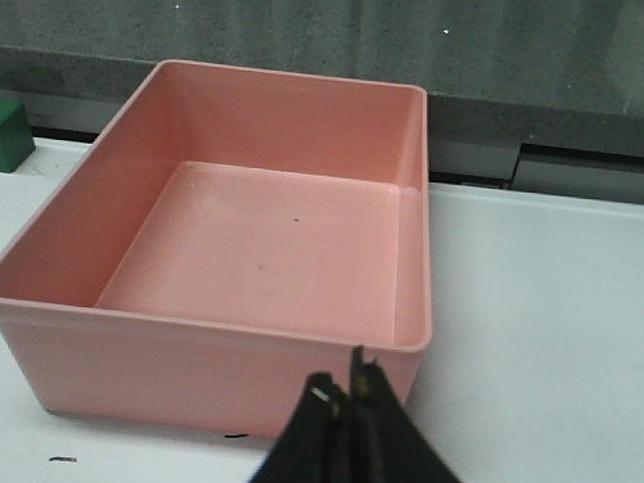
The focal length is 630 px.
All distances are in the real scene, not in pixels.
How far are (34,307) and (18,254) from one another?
0.183 ft

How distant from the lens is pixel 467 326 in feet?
1.556

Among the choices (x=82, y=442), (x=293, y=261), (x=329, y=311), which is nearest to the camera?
(x=82, y=442)

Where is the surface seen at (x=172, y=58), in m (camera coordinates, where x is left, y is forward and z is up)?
(0.140, 0.603, 0.172)

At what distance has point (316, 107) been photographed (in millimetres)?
579

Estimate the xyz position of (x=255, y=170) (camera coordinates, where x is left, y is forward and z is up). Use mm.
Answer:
(66, 624, 70)

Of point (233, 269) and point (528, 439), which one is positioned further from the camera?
point (233, 269)

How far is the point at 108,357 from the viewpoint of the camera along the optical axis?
0.348 m

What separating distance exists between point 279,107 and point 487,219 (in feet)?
0.717

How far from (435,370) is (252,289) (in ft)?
0.497

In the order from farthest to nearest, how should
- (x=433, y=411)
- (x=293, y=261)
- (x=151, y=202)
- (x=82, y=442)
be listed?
(x=151, y=202) > (x=293, y=261) > (x=433, y=411) > (x=82, y=442)

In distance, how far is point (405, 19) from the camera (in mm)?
732

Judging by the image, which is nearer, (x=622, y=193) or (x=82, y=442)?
(x=82, y=442)

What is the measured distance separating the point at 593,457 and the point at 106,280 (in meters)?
0.357

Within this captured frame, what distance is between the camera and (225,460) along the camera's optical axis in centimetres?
37.6

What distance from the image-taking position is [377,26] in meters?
0.711

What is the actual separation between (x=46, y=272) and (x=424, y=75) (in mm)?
390

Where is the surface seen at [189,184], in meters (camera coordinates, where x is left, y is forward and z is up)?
(0.124, 0.596, 0.054)

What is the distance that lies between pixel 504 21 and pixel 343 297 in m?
0.445

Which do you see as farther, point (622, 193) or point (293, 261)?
point (622, 193)

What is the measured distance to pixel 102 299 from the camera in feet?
1.540

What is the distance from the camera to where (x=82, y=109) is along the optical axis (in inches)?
24.97

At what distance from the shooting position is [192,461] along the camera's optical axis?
374 mm
